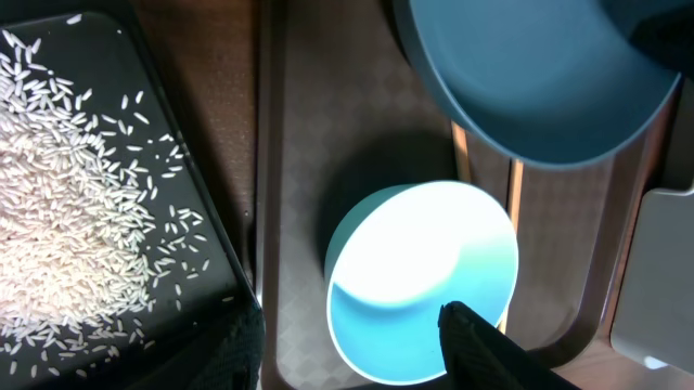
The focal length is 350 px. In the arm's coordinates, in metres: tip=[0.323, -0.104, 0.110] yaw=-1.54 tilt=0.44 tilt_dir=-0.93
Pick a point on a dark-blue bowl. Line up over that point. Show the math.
Dark-blue bowl: pixel (536, 75)
Where the gripper would land: (275, 214)
Offset right in the image ~ 0.166 m
Offset up in the image ~ 0.082 m
Image right, in the arm's axes = (cos(yaw), sin(yaw)) = (cos(-1.54), sin(-1.54)) = (0.031, -1.000)
Image up, in the arm's axes = (-sin(yaw), cos(yaw)) = (1.000, 0.031)
Move = offset right * image right + offset up * image up = 0.166 * (0.031, -1.000) + 0.082 * (1.000, 0.031) = (0.087, -0.163) m
New position = tip + move = (0.323, -0.104) + (0.087, -0.163) = (0.410, -0.267) m
Length of the move = sqrt(0.087**2 + (-0.163)**2) = 0.185 m
Lined up before moving (within 0.02 m)? 0.185 >= 0.02, so no
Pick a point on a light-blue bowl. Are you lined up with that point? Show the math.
Light-blue bowl: pixel (423, 248)
Where the gripper would land: (275, 214)
Offset right in the image ~ 0.096 m
Offset up in the image ~ -0.032 m
Image right, in the arm's axes = (cos(yaw), sin(yaw)) = (cos(-1.54), sin(-1.54)) = (0.031, -1.000)
Image up, in the arm's axes = (-sin(yaw), cos(yaw)) = (1.000, 0.031)
Move = offset right * image right + offset up * image up = 0.096 * (0.031, -1.000) + (-0.032) * (1.000, 0.031) = (-0.029, -0.097) m
New position = tip + move = (0.323, -0.104) + (-0.029, -0.097) = (0.294, -0.201) m
Length of the move = sqrt((-0.029)**2 + (-0.097)**2) = 0.101 m
Lined up (within 0.02 m)? 0.101 >= 0.02, so no
